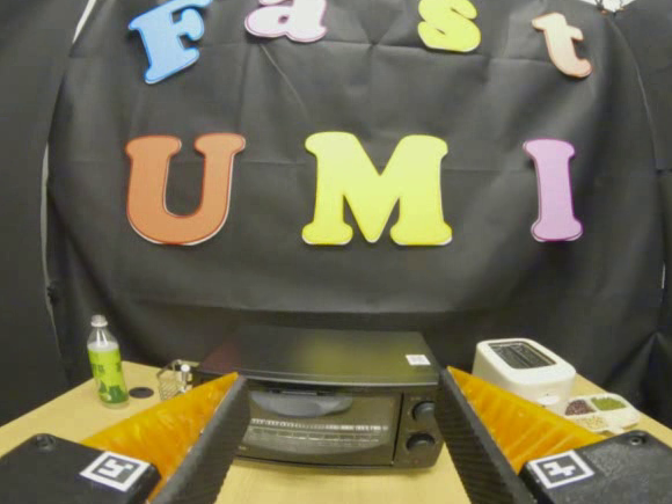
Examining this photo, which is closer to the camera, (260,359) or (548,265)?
(260,359)

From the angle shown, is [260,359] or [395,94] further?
[395,94]

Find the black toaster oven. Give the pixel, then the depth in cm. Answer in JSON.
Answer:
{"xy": [334, 403], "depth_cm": 41.4}

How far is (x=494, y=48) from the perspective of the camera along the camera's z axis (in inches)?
32.23

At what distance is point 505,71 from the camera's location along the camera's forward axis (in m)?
0.82

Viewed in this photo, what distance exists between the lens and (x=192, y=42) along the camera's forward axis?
2.669 feet

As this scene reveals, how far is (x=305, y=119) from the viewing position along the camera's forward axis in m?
0.83

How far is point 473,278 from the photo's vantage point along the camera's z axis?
2.656ft

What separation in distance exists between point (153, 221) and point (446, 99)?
796mm

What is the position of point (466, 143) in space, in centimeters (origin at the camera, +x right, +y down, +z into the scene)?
(31.7, -30.1, 83.1)

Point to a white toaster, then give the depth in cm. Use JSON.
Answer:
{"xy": [525, 369], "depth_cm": 48.4}

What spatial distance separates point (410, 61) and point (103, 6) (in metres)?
1.03

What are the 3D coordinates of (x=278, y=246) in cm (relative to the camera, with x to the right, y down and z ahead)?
(-12.6, -1.4, 81.6)

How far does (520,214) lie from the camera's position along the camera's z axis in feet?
2.65

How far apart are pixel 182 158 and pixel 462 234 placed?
69.5cm

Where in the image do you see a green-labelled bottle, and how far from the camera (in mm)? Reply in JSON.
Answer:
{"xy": [106, 363], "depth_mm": 533}

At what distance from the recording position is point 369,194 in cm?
82.7

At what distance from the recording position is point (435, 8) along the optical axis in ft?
2.66

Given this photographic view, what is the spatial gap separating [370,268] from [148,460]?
0.75 metres
